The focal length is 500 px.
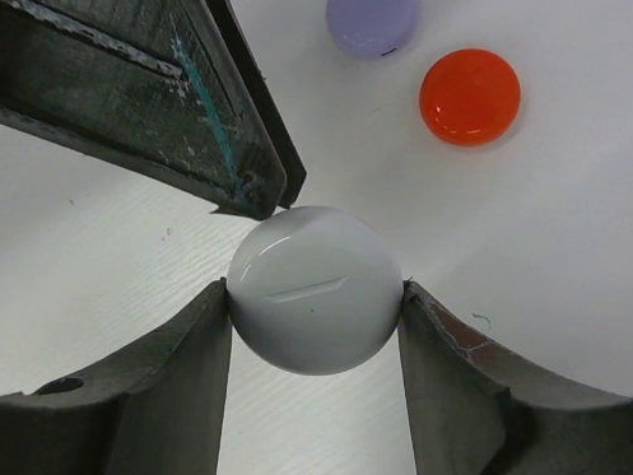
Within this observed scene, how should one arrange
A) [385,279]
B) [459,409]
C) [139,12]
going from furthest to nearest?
1. [385,279]
2. [139,12]
3. [459,409]

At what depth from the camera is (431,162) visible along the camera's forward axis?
0.260m

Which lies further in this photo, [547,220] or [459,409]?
[547,220]

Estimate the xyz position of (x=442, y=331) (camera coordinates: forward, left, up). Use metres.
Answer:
(0.102, -0.026, -0.019)

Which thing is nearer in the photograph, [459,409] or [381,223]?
[459,409]

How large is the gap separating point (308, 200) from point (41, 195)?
0.168m

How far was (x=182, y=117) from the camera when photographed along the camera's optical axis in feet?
0.370

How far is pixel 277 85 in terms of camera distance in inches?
11.07

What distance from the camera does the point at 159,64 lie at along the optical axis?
10.9 cm

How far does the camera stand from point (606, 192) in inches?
9.48

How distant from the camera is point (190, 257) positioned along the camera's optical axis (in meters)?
0.281

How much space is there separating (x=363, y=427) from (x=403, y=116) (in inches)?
6.44

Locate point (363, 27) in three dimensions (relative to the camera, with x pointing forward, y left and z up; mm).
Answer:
(253, -24, 108)

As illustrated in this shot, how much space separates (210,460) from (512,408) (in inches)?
3.07

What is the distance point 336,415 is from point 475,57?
0.634ft

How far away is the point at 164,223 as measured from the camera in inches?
11.28

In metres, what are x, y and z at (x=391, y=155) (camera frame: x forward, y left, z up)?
(0.264, -0.040, 0.043)

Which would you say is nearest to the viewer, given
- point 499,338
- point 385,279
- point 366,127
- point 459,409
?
point 459,409

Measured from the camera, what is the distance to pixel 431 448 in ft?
0.354

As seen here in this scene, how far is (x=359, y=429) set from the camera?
0.832 feet

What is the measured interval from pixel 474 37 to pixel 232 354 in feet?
0.702

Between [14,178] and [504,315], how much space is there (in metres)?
0.299
